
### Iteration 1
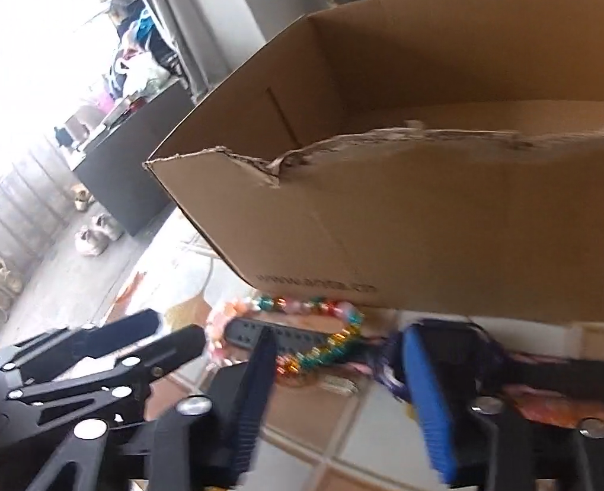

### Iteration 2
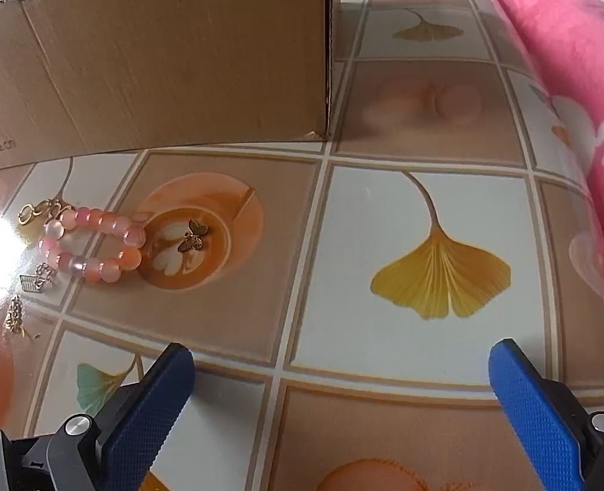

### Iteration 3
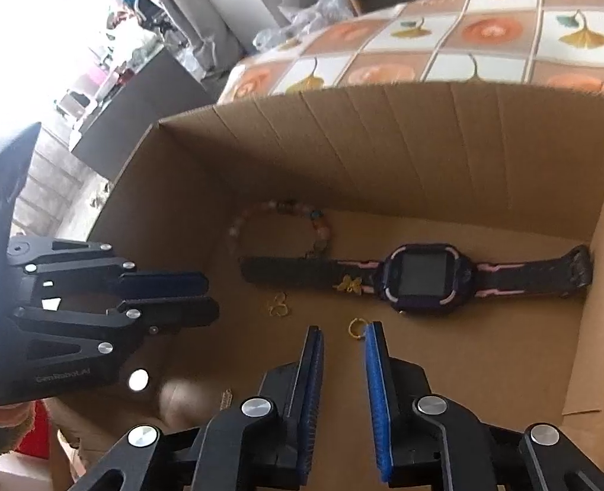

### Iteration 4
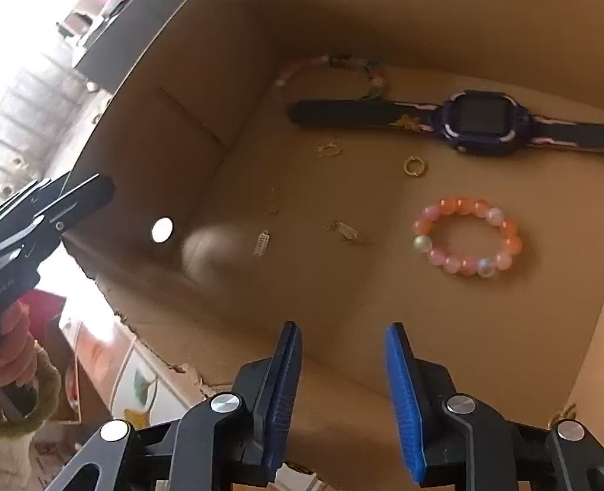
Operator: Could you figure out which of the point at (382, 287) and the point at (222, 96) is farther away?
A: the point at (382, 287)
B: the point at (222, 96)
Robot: B
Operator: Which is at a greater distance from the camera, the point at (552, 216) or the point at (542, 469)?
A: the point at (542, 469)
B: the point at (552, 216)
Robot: B
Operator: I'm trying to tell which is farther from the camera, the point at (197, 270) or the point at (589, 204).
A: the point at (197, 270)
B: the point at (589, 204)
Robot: A
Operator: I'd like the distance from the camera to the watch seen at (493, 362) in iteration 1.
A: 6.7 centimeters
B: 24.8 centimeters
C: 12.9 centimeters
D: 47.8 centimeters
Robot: C
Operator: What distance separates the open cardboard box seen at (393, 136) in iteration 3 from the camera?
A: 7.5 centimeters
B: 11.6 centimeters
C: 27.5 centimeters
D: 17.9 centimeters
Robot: D
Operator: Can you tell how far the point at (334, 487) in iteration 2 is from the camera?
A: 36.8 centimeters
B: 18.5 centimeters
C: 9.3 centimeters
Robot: C
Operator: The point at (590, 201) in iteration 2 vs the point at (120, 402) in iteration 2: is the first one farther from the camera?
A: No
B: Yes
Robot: B
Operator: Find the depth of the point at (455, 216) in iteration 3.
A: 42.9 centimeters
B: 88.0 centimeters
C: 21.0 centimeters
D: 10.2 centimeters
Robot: C
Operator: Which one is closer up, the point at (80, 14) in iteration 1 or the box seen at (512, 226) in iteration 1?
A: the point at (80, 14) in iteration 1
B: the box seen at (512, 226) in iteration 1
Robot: B
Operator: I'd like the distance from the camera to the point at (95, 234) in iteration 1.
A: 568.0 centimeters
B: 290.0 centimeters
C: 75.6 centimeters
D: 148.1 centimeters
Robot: D
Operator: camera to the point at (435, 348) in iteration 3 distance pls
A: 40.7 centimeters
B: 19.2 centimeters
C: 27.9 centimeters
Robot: B
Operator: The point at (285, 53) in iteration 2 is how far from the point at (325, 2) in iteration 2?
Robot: 2.8 centimeters.
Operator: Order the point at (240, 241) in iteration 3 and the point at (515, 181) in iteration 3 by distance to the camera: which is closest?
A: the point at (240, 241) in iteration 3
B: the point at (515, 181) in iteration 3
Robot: B
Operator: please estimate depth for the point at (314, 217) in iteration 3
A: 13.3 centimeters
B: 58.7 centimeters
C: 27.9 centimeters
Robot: C
